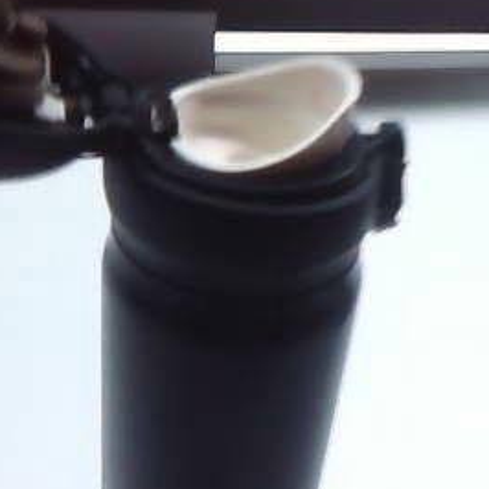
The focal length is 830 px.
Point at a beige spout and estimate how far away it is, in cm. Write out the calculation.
Location: (263, 109)
Edge pixels: (175, 138), (359, 98)
Size in the image = sqrt((359 - 175)^2 + (138 - 98)^2) = 188 px
True size ≈ 4.1 cm
Distance = focal length * true size / size in the image = 830 * 4.1 / 188 = 18.1 cm
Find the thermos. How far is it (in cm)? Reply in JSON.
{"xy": [228, 405], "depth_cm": 19.2}
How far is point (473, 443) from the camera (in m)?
0.391
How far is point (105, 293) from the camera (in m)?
0.190
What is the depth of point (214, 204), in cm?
16.5
